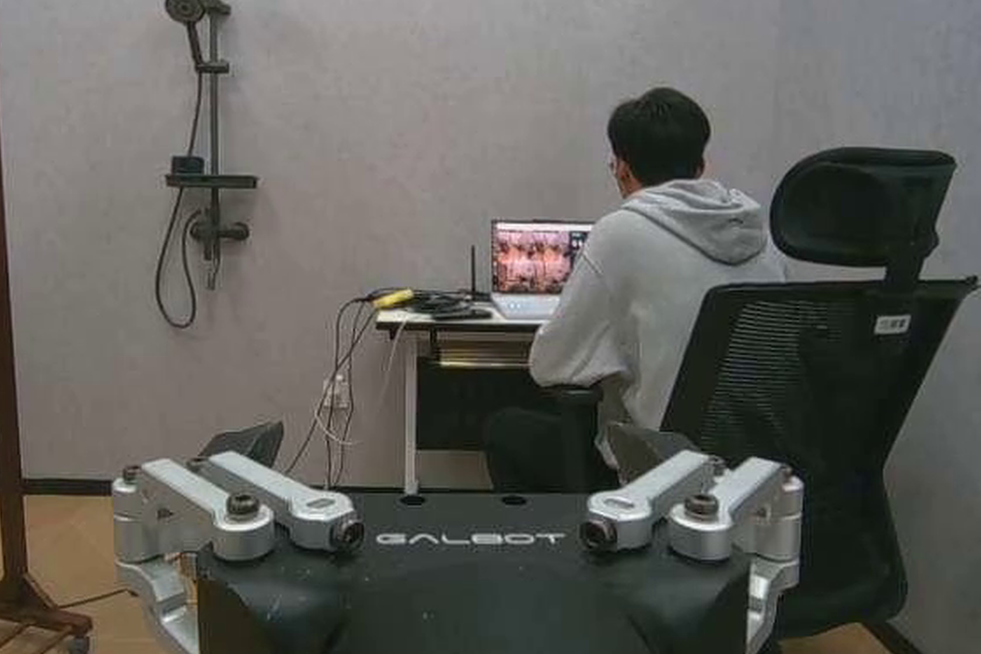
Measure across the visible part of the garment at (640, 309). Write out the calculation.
Actual size ≈ 44.4 cm
Edge pixels: (579, 383), (738, 193)
Apparent size = √((738 - 579)² + (383 - 193)²) = 248 px
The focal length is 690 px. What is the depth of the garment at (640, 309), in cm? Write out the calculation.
Depth = focal length · actual size / apparent size = 690 · 44.4 / 248 = 123.5 cm
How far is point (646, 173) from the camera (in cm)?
133.6
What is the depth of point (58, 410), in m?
2.359
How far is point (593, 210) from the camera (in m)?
2.210
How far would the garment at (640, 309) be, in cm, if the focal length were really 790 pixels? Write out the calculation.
Depth = focal length · actual size / apparent size = 790 · 44.4 / 248 = 141.4 cm
